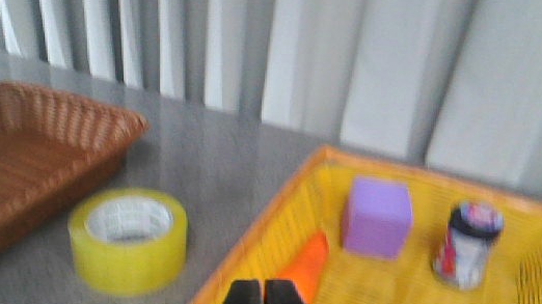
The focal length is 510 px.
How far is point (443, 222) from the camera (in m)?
0.568
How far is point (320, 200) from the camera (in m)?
0.570
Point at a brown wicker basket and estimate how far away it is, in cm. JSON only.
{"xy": [21, 150], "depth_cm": 63.6}
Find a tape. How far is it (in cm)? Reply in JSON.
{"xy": [127, 233], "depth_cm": 52.8}
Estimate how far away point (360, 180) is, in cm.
54.9
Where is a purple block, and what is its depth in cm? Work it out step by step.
Location: (376, 223)
Edges: (370, 254), (385, 180)
Span in the image = sqrt((385 - 370)^2 + (254 - 180)^2) = 76 px
True span ≈ 8.1 cm
Distance from the camera = focal length * true span / span in the image = 510 * 8.1 / 76 = 54.4 cm
